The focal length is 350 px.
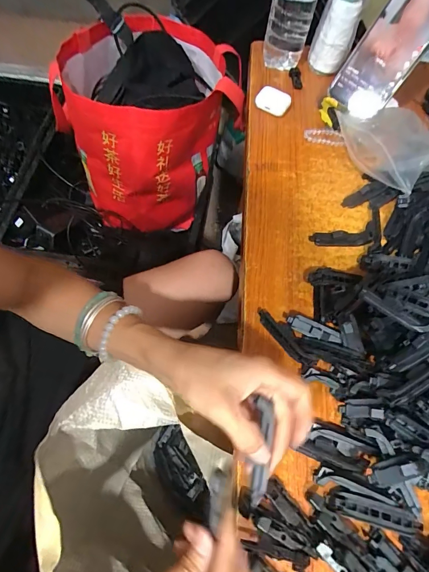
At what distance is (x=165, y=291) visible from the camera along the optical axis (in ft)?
1.522

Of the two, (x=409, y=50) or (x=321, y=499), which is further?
(x=409, y=50)

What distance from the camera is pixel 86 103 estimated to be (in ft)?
1.732

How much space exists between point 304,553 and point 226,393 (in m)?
0.150

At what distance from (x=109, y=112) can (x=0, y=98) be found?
633 millimetres

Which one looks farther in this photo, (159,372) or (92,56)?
(92,56)

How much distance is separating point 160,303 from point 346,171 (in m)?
0.322

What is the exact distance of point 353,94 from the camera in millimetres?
503

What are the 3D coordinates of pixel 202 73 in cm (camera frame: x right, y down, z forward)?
(-2.3, -41.9, 68.7)

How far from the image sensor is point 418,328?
12.42 inches

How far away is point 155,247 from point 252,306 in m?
0.360

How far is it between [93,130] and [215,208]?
0.659 m

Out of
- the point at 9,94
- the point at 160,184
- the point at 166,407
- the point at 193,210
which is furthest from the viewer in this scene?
the point at 9,94

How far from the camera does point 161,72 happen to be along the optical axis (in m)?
0.625

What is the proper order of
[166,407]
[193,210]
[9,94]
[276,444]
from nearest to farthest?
1. [276,444]
2. [166,407]
3. [193,210]
4. [9,94]

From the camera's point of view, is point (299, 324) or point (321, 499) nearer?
point (321, 499)

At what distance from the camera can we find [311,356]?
13.89 inches

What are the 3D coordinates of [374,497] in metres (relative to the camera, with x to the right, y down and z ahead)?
(0.136, 0.179, 0.295)

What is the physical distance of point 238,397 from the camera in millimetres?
253

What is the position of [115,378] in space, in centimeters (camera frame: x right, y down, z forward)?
(-11.8, 11.0, 41.3)

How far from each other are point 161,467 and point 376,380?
1.716 ft

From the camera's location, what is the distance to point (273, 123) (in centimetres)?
53.6

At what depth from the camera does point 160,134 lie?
560 mm
